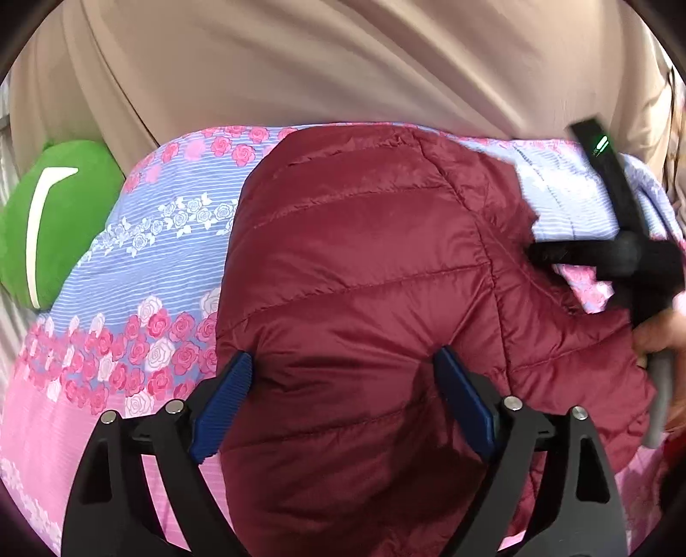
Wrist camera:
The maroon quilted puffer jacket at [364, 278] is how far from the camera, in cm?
12.3 cm.
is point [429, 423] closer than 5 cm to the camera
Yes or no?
No.
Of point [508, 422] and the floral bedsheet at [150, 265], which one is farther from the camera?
The floral bedsheet at [150, 265].
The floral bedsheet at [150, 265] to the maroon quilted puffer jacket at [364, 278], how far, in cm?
27.6 cm.
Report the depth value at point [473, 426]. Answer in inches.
2.8 in.
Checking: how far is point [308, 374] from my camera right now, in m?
0.108 m.
